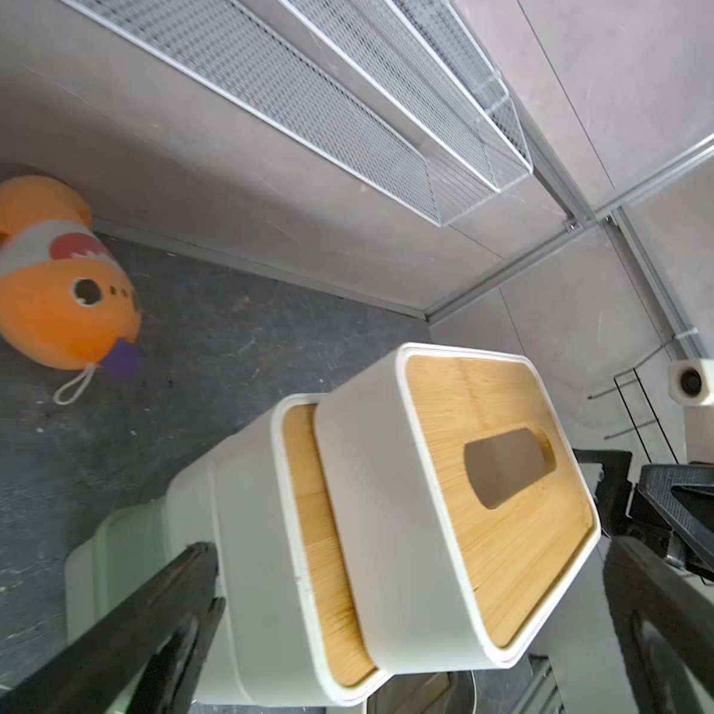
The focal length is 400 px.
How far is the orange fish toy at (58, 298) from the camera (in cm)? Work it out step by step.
True size ~ 17.9 cm
Endpoints: (4, 181), (93, 372)
Apparent size = sqrt((93 - 4)**2 + (372 - 181)**2) = 211 px
Depth = focal length * true size / apparent size = 400 * 17.9 / 211 = 33.9 cm
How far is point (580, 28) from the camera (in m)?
0.463
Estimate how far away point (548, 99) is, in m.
0.540
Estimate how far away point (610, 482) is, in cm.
32.5
